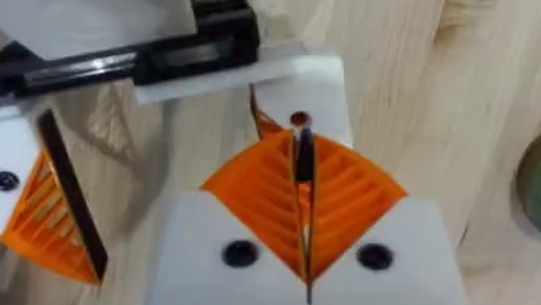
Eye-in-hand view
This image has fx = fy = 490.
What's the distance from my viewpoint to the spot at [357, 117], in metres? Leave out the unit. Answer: 0.416
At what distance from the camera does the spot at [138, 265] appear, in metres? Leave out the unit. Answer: 0.446
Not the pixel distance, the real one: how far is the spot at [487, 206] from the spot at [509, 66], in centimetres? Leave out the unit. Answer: 13.8
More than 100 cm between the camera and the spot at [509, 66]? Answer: No.
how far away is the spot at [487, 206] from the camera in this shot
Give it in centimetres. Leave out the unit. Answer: 46.9
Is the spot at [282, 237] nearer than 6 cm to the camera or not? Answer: No.
